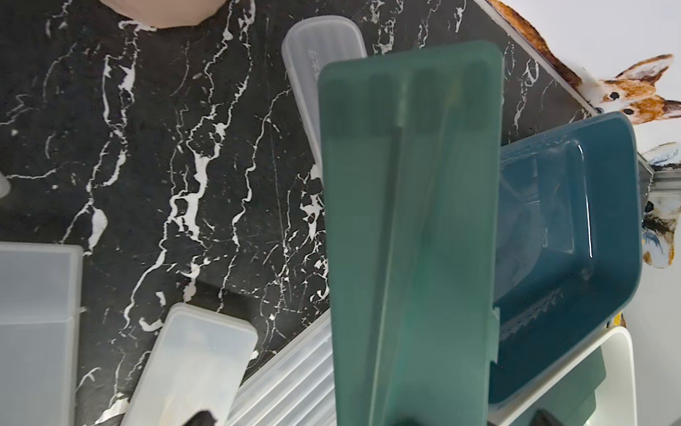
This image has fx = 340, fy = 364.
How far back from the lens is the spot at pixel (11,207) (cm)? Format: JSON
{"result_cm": 24.2}
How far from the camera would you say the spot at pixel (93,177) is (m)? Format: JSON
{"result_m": 0.258}
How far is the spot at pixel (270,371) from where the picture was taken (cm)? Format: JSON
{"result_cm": 29.9}
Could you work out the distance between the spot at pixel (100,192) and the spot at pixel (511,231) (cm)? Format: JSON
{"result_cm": 42.3}
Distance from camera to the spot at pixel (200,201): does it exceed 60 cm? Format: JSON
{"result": false}
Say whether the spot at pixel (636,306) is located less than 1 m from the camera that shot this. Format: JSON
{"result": true}
